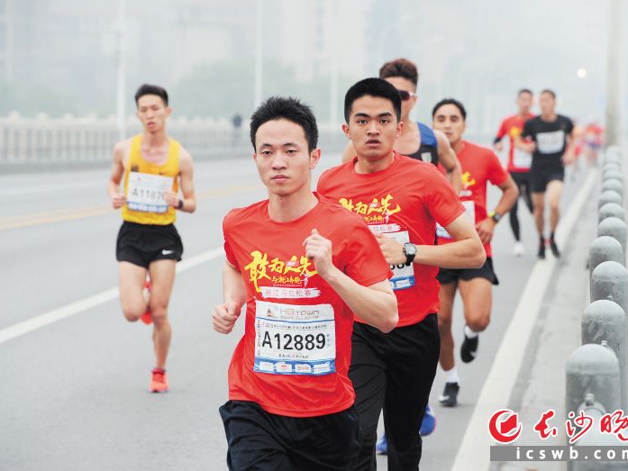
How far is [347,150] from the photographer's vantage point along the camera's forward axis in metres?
11.7

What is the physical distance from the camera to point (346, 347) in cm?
756

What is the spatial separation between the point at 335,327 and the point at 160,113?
710cm

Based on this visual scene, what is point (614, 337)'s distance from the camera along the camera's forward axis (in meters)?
9.60

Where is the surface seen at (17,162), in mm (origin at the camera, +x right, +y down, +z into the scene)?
(-7907, -1947, 59461)

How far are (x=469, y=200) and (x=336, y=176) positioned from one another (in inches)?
161

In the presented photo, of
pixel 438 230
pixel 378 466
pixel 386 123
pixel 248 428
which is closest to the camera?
pixel 248 428

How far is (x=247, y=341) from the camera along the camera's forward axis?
25.1ft

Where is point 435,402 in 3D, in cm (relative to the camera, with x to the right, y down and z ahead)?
(75, 103, 1371)

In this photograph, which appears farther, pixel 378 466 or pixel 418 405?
pixel 378 466

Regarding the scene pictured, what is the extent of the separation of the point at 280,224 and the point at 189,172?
24.9ft

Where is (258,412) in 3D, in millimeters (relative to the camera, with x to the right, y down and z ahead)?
(-185, 584, 7373)

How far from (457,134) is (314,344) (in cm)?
668

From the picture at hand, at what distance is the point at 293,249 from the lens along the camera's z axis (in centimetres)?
727

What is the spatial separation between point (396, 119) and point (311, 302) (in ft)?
7.44

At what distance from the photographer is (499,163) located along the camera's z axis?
548 inches

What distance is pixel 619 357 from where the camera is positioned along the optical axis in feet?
33.0

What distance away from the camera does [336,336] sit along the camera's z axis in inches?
292

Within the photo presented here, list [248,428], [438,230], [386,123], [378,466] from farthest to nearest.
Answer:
[438,230] → [378,466] → [386,123] → [248,428]

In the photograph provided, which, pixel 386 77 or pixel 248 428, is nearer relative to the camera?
pixel 248 428

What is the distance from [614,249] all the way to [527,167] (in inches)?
596

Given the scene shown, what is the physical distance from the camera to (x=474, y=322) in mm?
13348

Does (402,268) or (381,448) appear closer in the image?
(402,268)
